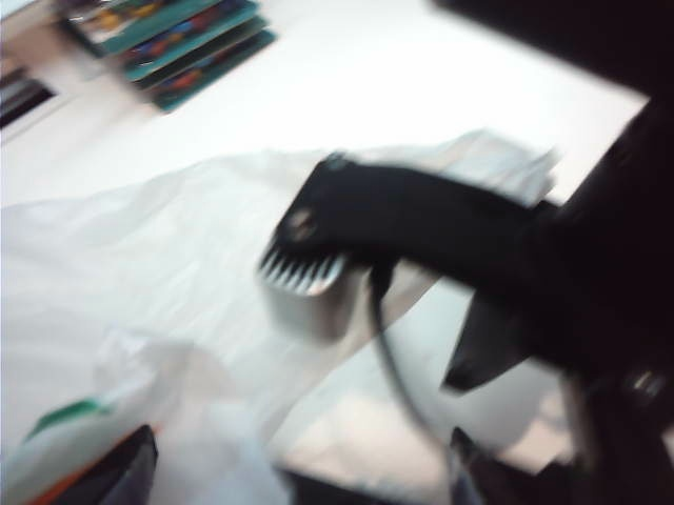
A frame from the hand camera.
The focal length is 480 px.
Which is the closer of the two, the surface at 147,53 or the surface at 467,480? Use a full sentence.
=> Of the surface at 147,53 and the surface at 467,480, the one in front from the camera's view is the surface at 467,480.
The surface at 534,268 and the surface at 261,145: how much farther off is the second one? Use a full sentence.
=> Compared with the surface at 534,268, the surface at 261,145 is farther from the lens by 9.9 inches.
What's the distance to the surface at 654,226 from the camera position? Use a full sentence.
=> The z-distance from the camera to the surface at 654,226 is 4.3 inches.
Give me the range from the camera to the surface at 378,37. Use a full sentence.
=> The estimated depth of the surface at 378,37 from the camera is 16.8 inches.
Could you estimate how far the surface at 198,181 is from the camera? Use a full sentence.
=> The range from the camera to the surface at 198,181 is 14.1 inches.
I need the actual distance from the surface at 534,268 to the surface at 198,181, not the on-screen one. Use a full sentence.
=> The actual distance between the surface at 534,268 and the surface at 198,181 is close to 11.5 inches.
